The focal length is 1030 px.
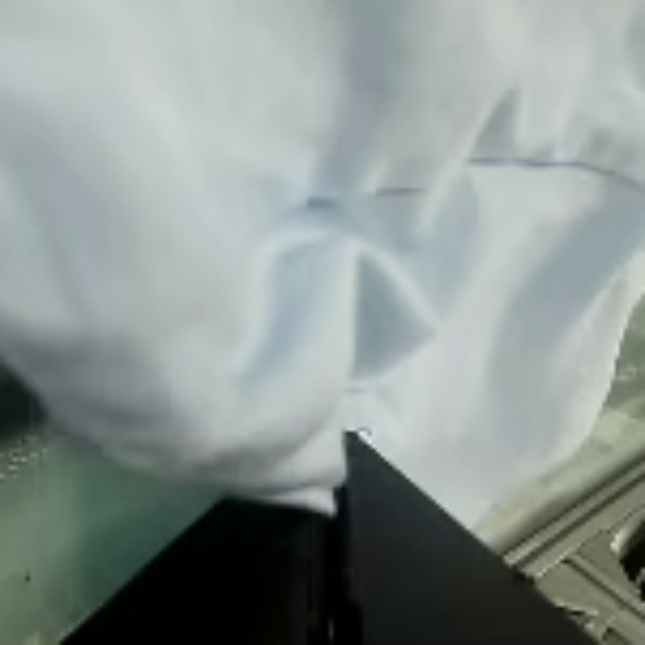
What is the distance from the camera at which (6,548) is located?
0.504 feet

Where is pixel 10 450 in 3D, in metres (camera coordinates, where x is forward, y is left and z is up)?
(0.142, 0.043, -0.018)

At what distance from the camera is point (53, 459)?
0.150 metres

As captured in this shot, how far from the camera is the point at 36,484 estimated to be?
0.493ft

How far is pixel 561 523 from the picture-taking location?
0.416 m

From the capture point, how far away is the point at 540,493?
368mm

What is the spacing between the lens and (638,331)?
13.74 inches

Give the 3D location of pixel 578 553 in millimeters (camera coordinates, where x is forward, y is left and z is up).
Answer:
(422, -106, -95)

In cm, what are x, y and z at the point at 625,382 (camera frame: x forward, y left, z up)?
(37.5, -11.1, -2.2)

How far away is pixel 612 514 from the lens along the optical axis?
45.0cm

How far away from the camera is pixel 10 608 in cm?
16.2

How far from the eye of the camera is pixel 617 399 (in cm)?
37.7
